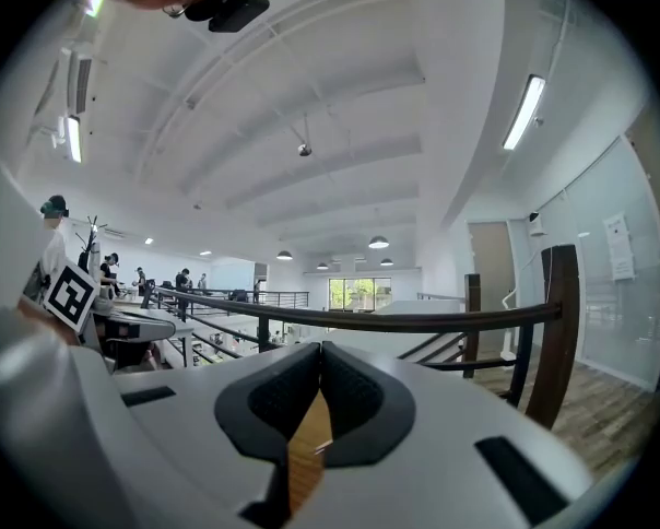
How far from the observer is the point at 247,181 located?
12.009 feet

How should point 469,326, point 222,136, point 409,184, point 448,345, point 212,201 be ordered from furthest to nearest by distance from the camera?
point 212,201
point 409,184
point 222,136
point 448,345
point 469,326

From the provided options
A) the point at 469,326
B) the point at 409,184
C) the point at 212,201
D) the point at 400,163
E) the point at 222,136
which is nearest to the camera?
the point at 469,326

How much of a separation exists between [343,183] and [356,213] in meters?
1.41

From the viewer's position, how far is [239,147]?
2493mm

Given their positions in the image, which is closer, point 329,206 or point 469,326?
point 469,326

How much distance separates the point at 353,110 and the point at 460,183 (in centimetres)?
195.8

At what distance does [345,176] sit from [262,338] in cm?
367.9

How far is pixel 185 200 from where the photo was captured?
380.3 centimetres

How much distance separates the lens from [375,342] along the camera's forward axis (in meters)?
2.08

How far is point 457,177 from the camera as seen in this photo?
138.1 centimetres

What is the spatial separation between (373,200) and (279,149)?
2766mm

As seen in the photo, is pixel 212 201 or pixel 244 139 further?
pixel 212 201

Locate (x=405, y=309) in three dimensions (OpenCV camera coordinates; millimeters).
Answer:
(988, 590, 2000)

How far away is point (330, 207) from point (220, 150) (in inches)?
126.56

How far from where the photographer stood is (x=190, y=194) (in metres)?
3.66

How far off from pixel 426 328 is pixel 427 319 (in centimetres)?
3.8

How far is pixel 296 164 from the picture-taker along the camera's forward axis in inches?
125.97

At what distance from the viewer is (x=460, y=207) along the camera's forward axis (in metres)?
1.75

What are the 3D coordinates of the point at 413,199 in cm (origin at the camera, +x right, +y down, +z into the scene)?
(226.4, -174.4, 400.2)

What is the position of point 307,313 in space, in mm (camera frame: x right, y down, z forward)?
(-117, 257, 842)

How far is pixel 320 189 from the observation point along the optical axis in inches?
157.65

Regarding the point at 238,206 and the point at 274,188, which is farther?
the point at 238,206
